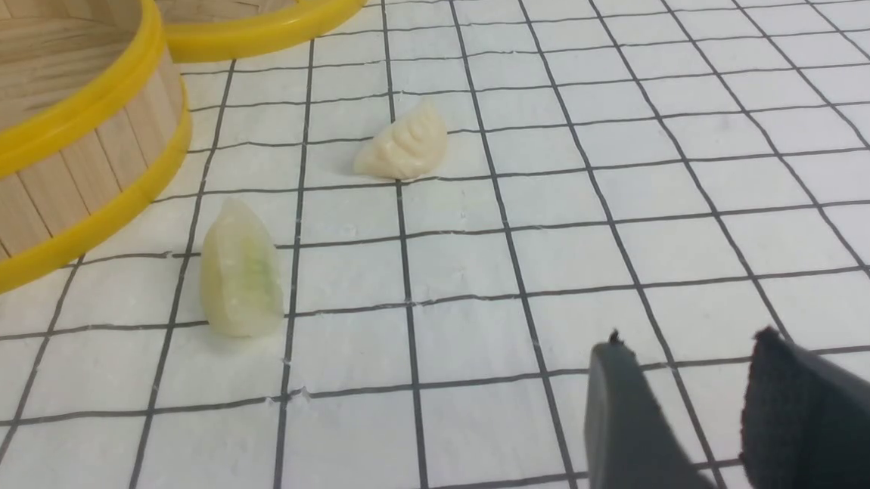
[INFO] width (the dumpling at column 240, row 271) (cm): 3
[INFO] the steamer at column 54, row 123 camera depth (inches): 11
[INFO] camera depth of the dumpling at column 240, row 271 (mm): 276
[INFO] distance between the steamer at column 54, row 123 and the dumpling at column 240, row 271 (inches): 4
